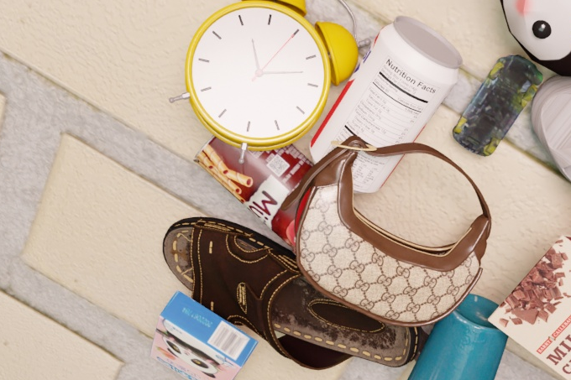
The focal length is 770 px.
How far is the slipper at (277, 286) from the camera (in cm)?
70.1
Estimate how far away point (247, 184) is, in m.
0.62
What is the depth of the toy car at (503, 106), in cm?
61.0
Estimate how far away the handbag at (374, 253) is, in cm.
60.7
